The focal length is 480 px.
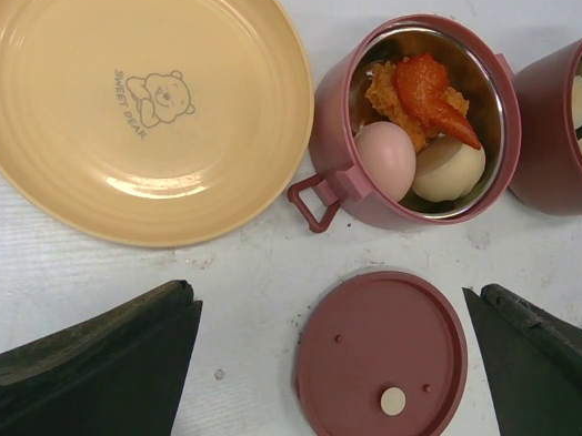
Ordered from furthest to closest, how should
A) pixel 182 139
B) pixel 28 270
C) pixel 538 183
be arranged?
1. pixel 538 183
2. pixel 182 139
3. pixel 28 270

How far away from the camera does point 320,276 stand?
357mm

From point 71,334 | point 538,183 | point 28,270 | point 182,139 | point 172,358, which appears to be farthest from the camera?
point 538,183

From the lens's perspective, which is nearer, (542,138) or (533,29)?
(542,138)

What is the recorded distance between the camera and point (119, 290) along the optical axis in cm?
31.7

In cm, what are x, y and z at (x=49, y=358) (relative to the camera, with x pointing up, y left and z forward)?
(-2.5, 4.3, 9.0)

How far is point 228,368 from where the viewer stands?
0.33 metres

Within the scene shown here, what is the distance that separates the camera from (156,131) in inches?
12.87

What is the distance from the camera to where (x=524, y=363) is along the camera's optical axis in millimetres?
101

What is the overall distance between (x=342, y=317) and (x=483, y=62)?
217 mm

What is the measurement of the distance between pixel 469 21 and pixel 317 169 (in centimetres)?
20.7

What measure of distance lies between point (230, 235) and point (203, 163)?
52 millimetres

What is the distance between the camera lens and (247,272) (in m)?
0.34

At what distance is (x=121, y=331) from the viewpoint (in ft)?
0.35

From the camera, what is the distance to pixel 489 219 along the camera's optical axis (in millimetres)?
407

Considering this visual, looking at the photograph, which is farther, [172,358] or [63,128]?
[63,128]

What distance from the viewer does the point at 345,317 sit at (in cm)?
35.7

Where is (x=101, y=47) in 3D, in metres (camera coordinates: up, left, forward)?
(0.106, 0.117, 0.320)

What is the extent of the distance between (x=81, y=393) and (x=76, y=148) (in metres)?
0.25

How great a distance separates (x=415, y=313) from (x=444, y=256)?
5.5 centimetres

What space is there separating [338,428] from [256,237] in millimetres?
153

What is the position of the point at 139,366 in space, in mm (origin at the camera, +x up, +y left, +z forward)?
(-34, 34, 114)
